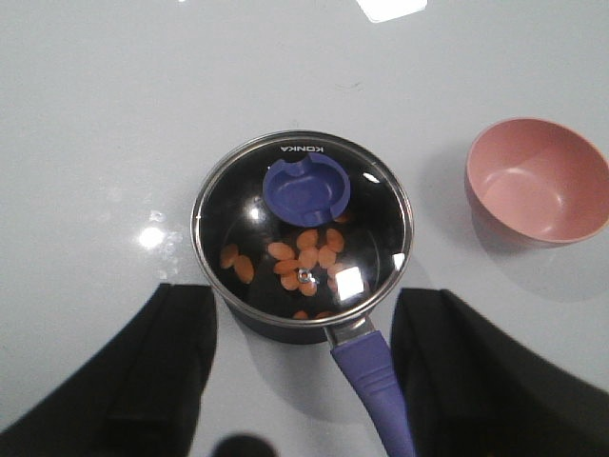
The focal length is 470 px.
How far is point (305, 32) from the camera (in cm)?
60.2
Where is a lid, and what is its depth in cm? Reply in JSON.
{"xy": [303, 218], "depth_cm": 31.6}
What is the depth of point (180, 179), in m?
0.488
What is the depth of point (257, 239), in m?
0.412
